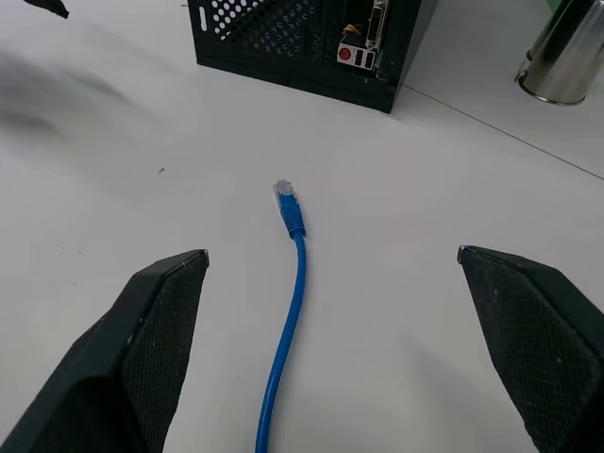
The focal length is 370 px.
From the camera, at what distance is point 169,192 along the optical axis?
9.10 inches

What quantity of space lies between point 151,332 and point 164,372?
0.035ft

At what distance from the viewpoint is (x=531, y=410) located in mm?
71

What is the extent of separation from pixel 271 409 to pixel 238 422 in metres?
0.013

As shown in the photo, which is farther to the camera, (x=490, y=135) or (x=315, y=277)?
(x=490, y=135)

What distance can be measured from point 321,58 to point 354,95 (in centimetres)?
4.0

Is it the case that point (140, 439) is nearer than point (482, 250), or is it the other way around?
point (140, 439)

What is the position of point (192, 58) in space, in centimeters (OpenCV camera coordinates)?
(-9.8, -15.7, 34.5)

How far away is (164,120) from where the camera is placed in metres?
0.280

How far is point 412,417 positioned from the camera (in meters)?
0.137

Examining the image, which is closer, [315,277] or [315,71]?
[315,277]

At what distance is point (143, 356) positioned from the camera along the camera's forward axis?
63 mm

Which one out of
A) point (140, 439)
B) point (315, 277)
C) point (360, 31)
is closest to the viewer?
point (140, 439)

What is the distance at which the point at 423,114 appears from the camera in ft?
1.020

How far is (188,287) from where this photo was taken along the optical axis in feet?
0.287

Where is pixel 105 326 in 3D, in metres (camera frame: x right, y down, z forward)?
(-0.033, 0.017, 0.064)

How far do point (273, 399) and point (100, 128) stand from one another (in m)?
0.226

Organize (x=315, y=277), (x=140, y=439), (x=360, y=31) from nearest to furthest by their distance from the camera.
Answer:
(x=140, y=439) → (x=315, y=277) → (x=360, y=31)

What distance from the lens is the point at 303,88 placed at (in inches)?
12.68

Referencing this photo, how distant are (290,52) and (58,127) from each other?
185mm

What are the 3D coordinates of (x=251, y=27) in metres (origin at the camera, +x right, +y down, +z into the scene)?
(-0.037, -0.161, 0.300)

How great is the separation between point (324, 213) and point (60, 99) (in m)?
0.226

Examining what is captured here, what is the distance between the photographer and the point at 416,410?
13.7 cm
